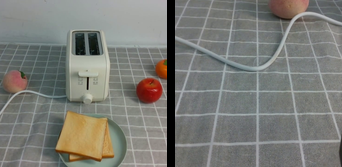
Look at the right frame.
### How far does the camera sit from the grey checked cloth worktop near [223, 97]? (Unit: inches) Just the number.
10.4

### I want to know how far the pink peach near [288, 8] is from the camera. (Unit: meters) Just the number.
0.387

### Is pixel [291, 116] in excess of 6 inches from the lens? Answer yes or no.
yes

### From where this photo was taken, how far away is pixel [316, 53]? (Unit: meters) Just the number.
0.351

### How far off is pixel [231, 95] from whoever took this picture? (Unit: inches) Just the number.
10.5

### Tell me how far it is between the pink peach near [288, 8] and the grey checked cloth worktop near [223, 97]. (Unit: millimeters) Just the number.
223

